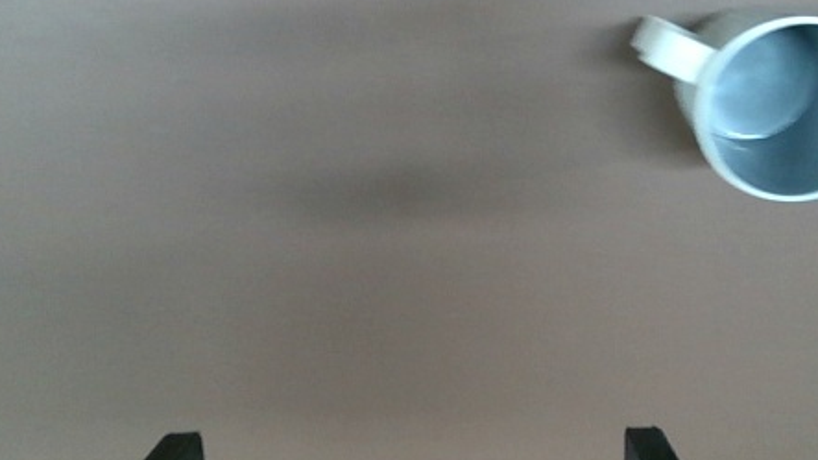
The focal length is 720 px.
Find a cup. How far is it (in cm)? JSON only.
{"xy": [789, 98], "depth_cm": 38.2}
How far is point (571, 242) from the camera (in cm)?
43.6
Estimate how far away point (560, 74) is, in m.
0.41
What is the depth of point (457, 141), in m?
0.43
